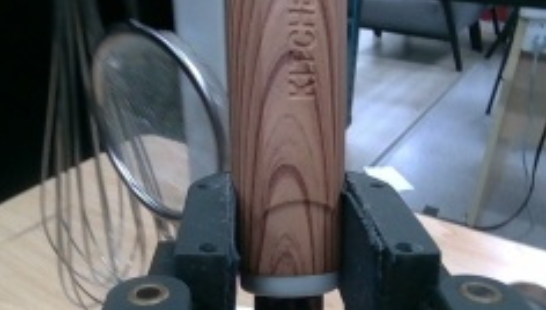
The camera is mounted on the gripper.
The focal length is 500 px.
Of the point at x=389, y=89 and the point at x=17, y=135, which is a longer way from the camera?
point at x=389, y=89
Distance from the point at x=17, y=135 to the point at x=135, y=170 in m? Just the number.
1.27
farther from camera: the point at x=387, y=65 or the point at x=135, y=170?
point at x=387, y=65
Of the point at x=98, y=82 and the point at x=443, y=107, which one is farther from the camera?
point at x=443, y=107
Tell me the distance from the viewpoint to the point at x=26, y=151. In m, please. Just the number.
1.33
